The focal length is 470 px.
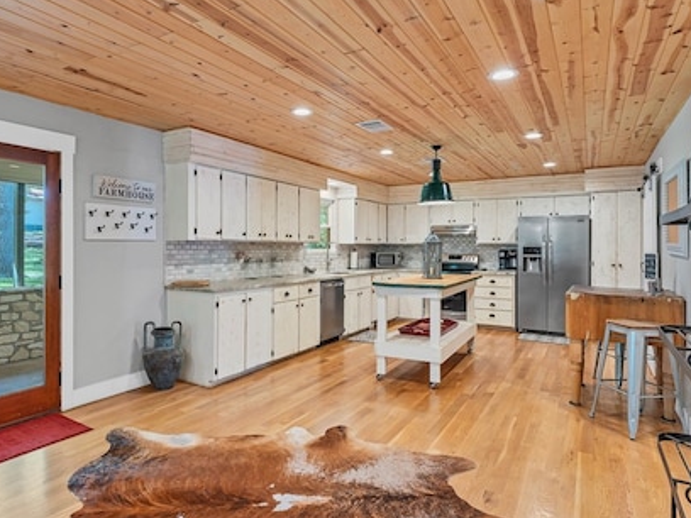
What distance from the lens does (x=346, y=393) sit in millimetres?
4169

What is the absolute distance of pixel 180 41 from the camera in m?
2.44

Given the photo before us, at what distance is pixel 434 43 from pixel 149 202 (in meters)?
2.94

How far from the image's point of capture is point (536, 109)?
3.77 m

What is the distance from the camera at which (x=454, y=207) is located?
780 centimetres

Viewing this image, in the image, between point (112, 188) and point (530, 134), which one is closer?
point (112, 188)

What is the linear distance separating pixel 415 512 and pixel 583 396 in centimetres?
245

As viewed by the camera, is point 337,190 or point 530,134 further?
point 337,190

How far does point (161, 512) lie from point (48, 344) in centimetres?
196

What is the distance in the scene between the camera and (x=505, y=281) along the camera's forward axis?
7236mm

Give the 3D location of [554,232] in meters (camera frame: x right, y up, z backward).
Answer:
(2.94, 0.37, -6.90)

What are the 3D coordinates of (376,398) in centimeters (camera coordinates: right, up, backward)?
(26, -118, -404)

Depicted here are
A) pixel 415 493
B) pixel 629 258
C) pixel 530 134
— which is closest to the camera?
pixel 415 493

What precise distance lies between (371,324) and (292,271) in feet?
5.02

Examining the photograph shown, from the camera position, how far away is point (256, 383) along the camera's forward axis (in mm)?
4436

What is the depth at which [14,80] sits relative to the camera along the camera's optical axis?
2.99m

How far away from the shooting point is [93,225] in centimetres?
377

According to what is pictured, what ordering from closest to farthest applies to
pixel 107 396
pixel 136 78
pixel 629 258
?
1. pixel 136 78
2. pixel 107 396
3. pixel 629 258

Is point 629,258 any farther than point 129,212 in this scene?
Yes

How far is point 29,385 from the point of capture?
3.40 metres

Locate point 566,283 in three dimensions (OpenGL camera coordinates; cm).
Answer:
(308, -34, -684)

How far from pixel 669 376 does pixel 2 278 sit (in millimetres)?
5364

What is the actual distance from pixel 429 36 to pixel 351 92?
0.91 metres
